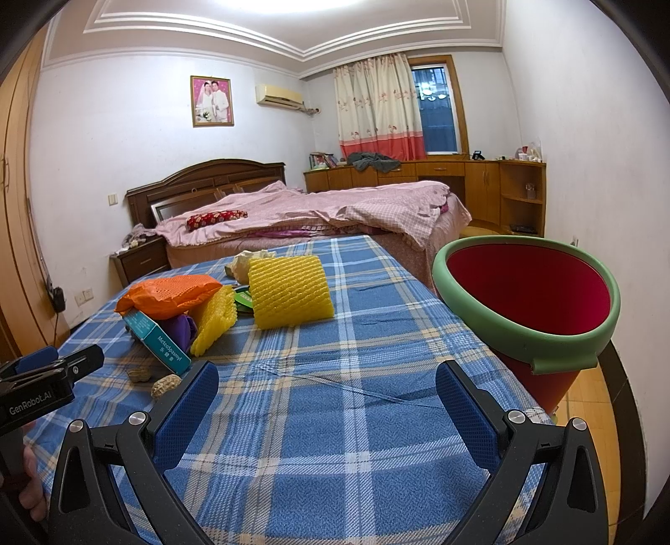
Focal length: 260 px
Q1. What's the distance to the spot at pixel (185,233) from the camera position?
A1. 1.7 m

Q2. Tell me how far it is between the spot at pixel (185,233) and the spot at pixel (470,260).
A2. 1.9 m

Q3. From where this photo was taken, how far away is the spot at pixel (470,260)?
A3. 0.3 m

Q4. For this image, determine the depth of the spot at pixel (315,92).
A4. 3.3 m

Q5. How far is the spot at pixel (485,194) from me, looking through this camera?
A5. 2.4 m

Q6. Farther one, the spot at pixel (419,359) or the spot at pixel (203,200)?
A6. The spot at pixel (203,200)

Q7. At what distance from the camera does the spot at pixel (461,315) appear?
A7. 0.2 m

